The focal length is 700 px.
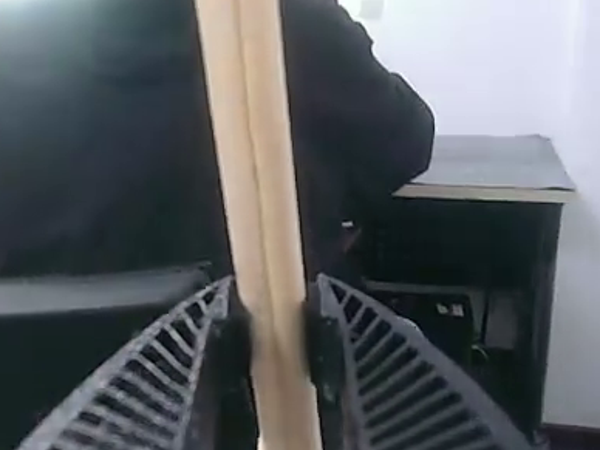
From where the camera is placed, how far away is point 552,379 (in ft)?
3.899

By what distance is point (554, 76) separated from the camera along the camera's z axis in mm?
1225

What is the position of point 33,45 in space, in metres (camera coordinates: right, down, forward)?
(-0.190, -0.128, 0.507)

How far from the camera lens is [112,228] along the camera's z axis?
51.8cm

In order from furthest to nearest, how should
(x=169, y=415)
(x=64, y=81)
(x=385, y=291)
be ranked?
(x=385, y=291) → (x=64, y=81) → (x=169, y=415)

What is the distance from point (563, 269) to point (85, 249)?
0.894m

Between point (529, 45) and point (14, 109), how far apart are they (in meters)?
0.980

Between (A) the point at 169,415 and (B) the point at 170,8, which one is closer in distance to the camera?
(A) the point at 169,415

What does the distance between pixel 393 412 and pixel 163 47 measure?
1.483 feet

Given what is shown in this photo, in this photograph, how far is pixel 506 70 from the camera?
125.3cm

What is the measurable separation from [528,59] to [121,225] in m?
0.949

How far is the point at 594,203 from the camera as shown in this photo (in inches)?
45.36

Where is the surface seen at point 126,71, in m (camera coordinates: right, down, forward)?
(-0.125, -0.110, 0.507)

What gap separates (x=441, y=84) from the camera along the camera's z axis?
128.3 centimetres

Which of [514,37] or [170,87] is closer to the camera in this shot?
[170,87]

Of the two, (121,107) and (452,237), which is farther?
(452,237)

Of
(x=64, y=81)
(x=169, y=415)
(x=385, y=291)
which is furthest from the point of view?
(x=385, y=291)

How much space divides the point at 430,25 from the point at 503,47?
0.451 feet

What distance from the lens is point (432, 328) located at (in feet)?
3.640

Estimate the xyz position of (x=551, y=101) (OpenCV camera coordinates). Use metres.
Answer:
(0.450, -0.222, 1.231)

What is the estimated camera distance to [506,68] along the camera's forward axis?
4.110ft

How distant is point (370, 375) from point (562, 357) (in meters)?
1.178

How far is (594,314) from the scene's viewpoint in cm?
116.0
